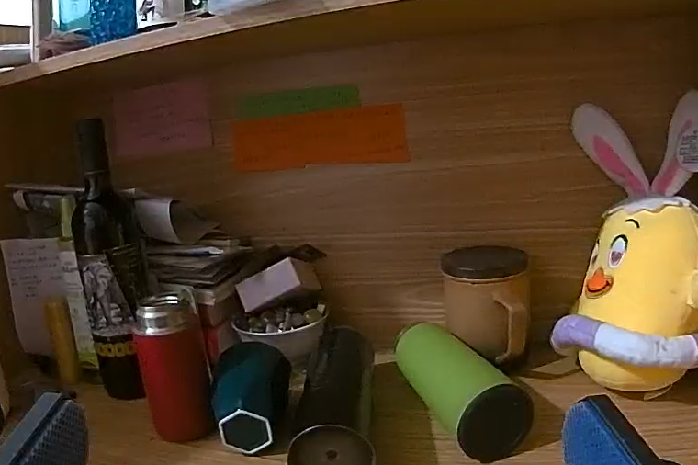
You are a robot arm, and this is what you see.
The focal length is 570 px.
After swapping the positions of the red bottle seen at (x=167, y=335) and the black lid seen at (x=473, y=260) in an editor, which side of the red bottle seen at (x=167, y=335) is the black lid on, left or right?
Left

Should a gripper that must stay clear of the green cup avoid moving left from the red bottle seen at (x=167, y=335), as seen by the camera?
No

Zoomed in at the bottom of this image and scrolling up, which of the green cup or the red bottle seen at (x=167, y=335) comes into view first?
The green cup

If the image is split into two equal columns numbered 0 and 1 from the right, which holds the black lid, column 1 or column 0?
Column 0

